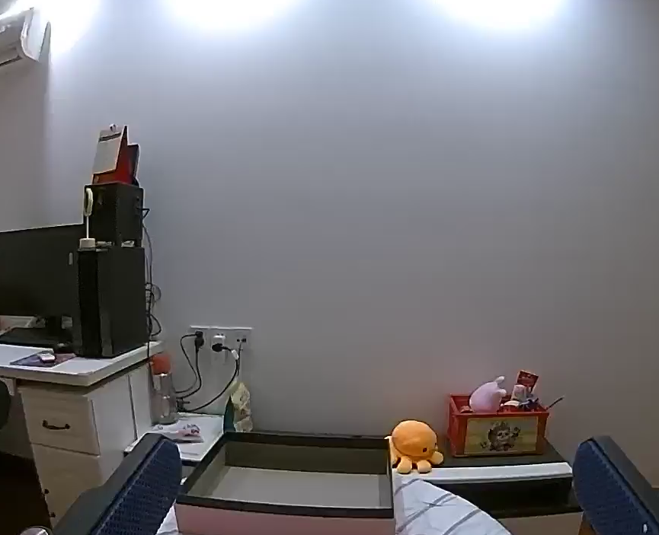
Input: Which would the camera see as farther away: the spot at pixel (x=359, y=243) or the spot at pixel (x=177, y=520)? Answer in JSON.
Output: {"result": "spot at pixel (x=359, y=243)"}
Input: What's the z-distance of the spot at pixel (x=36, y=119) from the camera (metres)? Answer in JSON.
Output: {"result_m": 1.79}
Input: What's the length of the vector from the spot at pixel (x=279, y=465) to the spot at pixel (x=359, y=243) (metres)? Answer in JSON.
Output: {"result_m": 1.02}
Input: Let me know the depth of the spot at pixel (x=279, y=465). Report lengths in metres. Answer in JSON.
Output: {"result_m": 0.71}
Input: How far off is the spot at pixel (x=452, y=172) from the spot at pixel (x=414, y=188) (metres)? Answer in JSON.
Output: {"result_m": 0.15}
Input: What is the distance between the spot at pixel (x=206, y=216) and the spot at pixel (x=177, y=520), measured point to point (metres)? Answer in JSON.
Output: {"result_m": 1.31}
